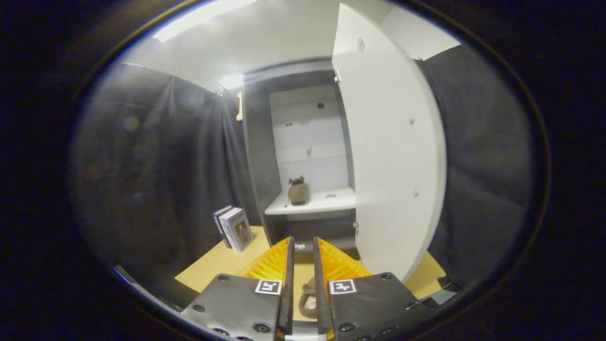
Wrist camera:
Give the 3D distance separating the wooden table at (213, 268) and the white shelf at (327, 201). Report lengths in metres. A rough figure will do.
0.69 m

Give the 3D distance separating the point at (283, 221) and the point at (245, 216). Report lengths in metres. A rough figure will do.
0.24 m

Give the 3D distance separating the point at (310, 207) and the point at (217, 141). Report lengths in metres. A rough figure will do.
0.91 m

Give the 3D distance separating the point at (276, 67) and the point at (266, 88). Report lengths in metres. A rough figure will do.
0.15 m

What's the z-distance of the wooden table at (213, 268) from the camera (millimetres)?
531 mm

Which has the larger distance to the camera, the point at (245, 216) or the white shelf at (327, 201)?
the point at (245, 216)

